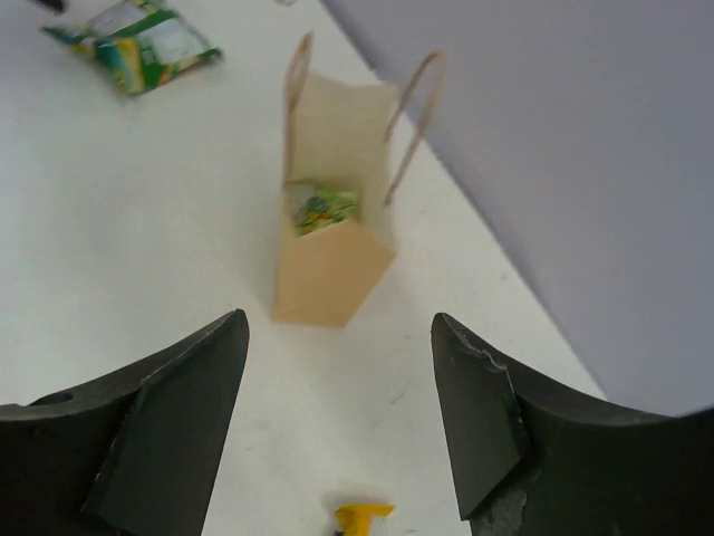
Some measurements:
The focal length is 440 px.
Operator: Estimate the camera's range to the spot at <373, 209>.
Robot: 33.9 cm
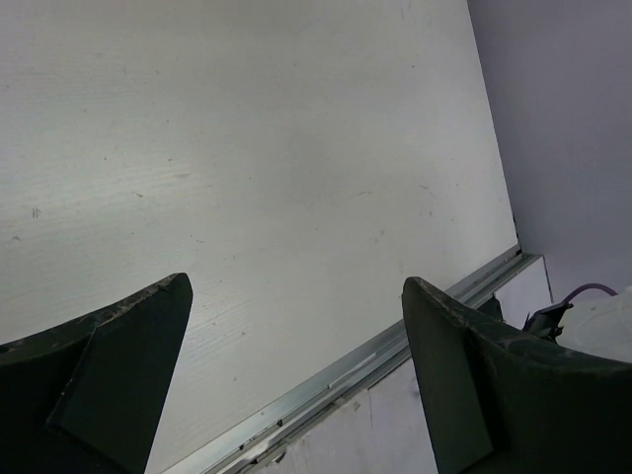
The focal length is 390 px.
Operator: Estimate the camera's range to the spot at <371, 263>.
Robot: 43.5 cm
